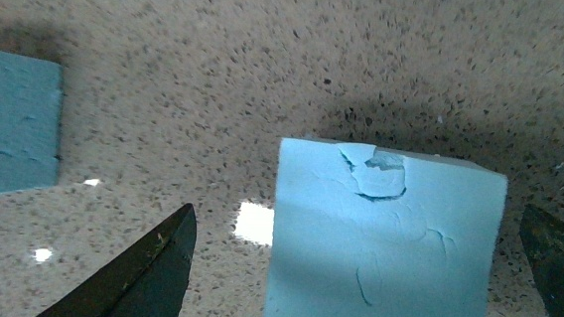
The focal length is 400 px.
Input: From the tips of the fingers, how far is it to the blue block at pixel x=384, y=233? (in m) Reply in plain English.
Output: Right now, the blue block at pixel x=384, y=233 is 0.010 m from the gripper tips.
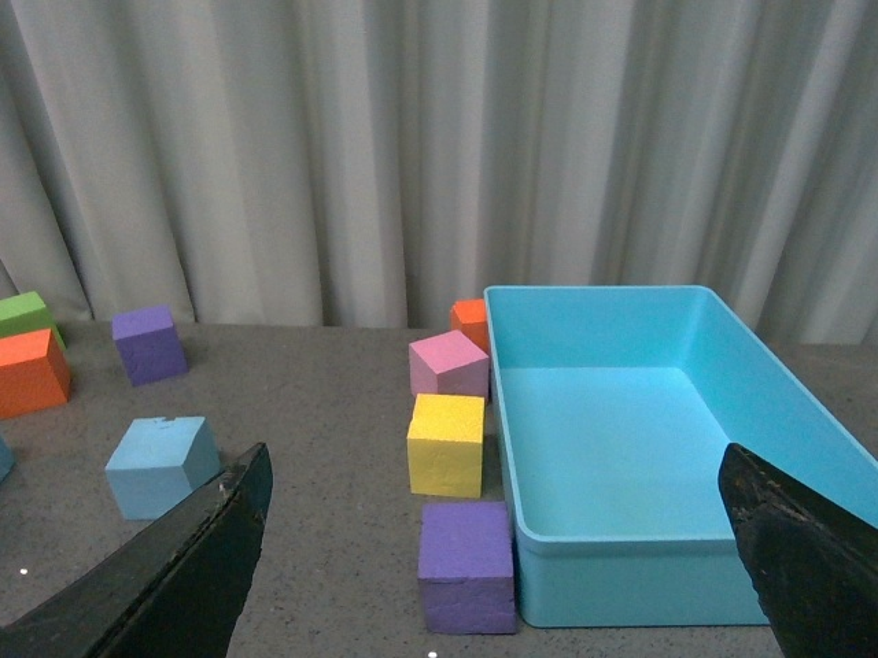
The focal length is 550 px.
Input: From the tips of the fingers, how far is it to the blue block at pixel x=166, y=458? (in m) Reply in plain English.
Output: Right now, the blue block at pixel x=166, y=458 is 0.389 m from the gripper tips.
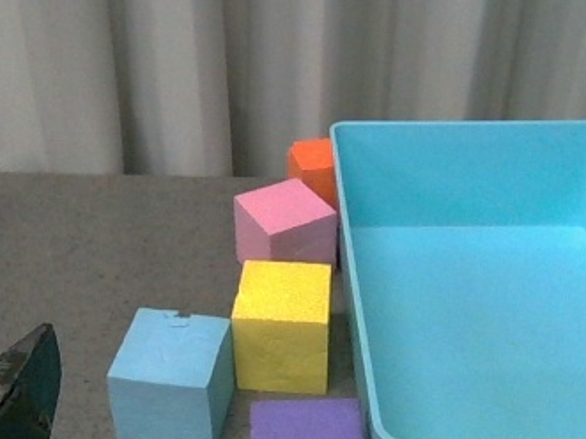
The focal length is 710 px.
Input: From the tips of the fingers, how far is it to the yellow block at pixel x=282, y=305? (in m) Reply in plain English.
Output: Right now, the yellow block at pixel x=282, y=305 is 0.348 m from the gripper tips.
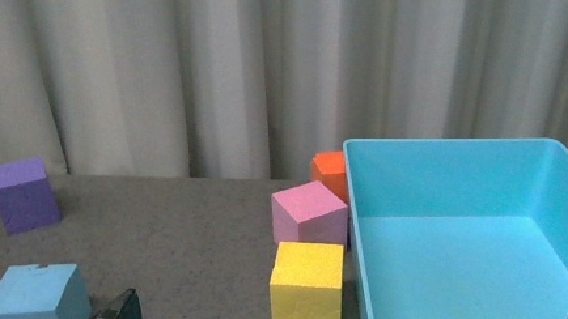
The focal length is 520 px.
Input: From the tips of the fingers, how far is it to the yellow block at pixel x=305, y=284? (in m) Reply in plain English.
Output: Right now, the yellow block at pixel x=305, y=284 is 0.334 m from the gripper tips.
